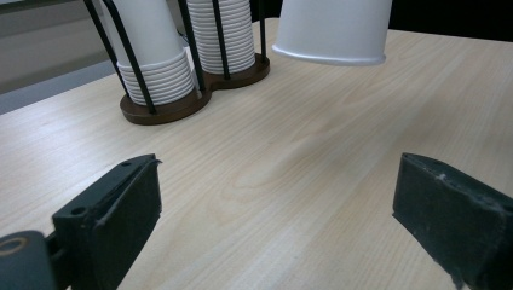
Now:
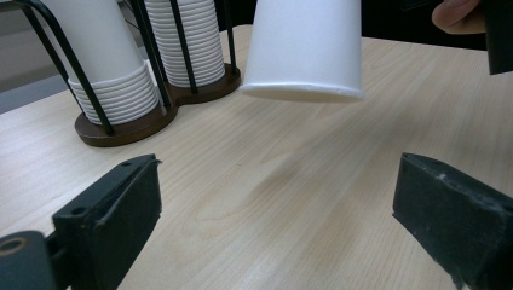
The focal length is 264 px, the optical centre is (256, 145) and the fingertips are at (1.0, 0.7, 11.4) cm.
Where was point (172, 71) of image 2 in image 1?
[207, 59]
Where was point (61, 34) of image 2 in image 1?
[119, 22]
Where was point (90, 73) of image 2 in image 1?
[139, 57]
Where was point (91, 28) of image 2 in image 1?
[142, 16]
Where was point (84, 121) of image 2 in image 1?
[128, 101]
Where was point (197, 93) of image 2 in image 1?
[230, 79]
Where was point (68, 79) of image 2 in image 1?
[117, 62]
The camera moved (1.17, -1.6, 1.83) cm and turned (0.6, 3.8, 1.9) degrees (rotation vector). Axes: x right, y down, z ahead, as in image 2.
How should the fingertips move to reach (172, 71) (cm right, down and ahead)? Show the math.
Same point in image 1: (207, 59)
Lens distortion: small
Without the rotation = (207, 59) rotated by (-0.6, -3.8, -1.9) degrees = (186, 63)
Parallax in x = 186 − 172 = 14 px
Pixels from centre = 186 − 256 = -70 px
Depth = (focal length × move right − pixels from centre × move ahead) / parallax = (264 × 1.17 − (-70) × 1.83) / 14 = (308.88 − (-128.1)) / 14 = 436.98 / 14 = 31.2 cm
Right of the camera = (x − centre x) × depth / focal length = (172 − 256) × 31.2 / 264 = -9.9 cm
Down from the camera = (y − centre y) × depth / focal length = (71 − 145) × 31.2 / 264 = -8.7 cm
Offset = (right, down, depth) − fingertips = (-9.9, -8.7, 31.2) − (1.0, 0.7, 11.4) = (-10.9, -9.4, 19.8) cm
Would closing now pinch that exact spot? no
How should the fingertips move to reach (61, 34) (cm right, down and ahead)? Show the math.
Same point in image 1: (119, 22)
Lens distortion: small
Without the rotation = (119, 22) rotated by (-0.6, -3.8, -1.9) degrees = (93, 26)
Parallax in x = 93 − 61 = 32 px
Pixels from centre = 93 − 256 = -163 px
Depth = (focal length × move right − pixels from centre × move ahead) / parallax = (264 × 1.17 − (-163) × 1.83) / 32 = (308.88 − (-298.29)) / 32 = 607.17 / 32 = 19.0 cm
Right of the camera ≈ -14.3 cm
Down from the camera ≈ -8.1 cm
Offset = (right, down, depth) − fingertips = (-14.3, -8.1, 19.0) − (1.0, 0.7, 11.4) = (-15.3, -8.8, 7.6) cm
Would closing now pinch that exact spot? no
